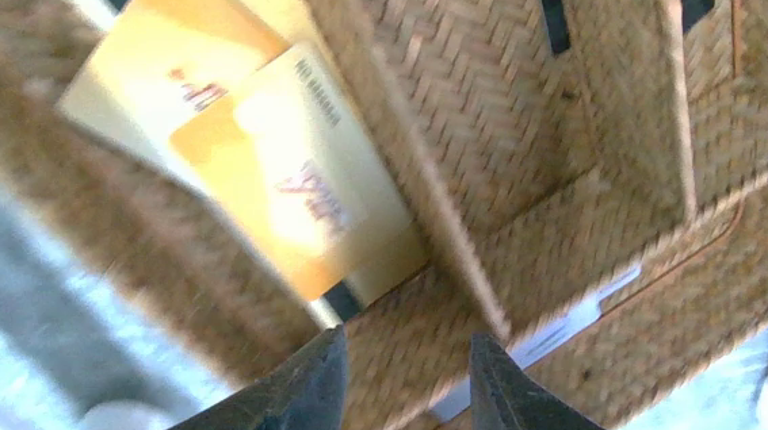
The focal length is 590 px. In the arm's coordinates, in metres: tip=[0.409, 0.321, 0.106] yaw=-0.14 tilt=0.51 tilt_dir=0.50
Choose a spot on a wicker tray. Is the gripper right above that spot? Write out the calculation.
Wicker tray: at (657, 281)
Where the gripper would land: (315, 199)
Error right in the picture ≈ 0.187 m
Error up in the picture ≈ -0.090 m
Picture right, in the arm's axes = (cos(yaw), sin(yaw)) = (cos(-0.14), sin(-0.14)) = (0.990, -0.140)
Picture up, in the arm's axes = (-sin(yaw), cos(yaw)) = (0.140, 0.990)
Move = error right * picture right + error up * picture up = 0.187 * (0.990, -0.140) + (-0.090) * (0.140, 0.990) = (0.173, -0.115) m
Goal = tip + move = (0.409, 0.321) + (0.173, -0.115) = (0.582, 0.206) m
Distance to move = sqrt(0.173^2 + (-0.115)^2) = 0.208 m
Lined up (within 0.02 m)? 0.208 >= 0.02, so no
